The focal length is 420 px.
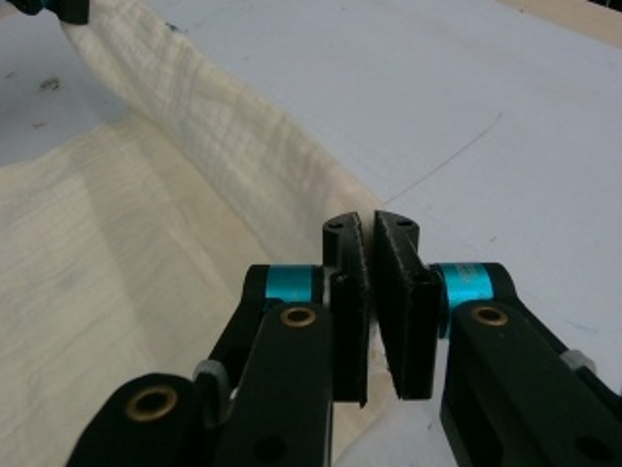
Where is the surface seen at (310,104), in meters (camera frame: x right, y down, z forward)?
(0.000, -0.093, 0.303)

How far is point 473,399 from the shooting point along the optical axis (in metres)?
0.065

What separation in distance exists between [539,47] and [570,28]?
0.035m

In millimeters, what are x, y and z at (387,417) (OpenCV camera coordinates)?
(32, 76, 175)

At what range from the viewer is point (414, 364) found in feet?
0.264

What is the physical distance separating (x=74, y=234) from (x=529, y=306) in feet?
0.843

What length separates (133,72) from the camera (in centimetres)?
24.3

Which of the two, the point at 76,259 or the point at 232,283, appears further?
the point at 76,259

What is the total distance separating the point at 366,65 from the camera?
1.050 ft

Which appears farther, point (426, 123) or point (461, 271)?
point (426, 123)

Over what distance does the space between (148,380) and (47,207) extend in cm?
26.8

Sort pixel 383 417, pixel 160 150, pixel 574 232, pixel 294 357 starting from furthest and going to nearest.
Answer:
1. pixel 160 150
2. pixel 574 232
3. pixel 383 417
4. pixel 294 357

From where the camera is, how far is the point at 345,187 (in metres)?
0.163

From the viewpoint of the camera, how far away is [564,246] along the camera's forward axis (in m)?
0.209

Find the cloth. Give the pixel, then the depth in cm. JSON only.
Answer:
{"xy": [57, 273], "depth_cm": 24.5}

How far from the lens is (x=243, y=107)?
0.655 feet

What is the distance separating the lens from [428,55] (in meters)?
0.317

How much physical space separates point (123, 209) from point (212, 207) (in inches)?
2.33
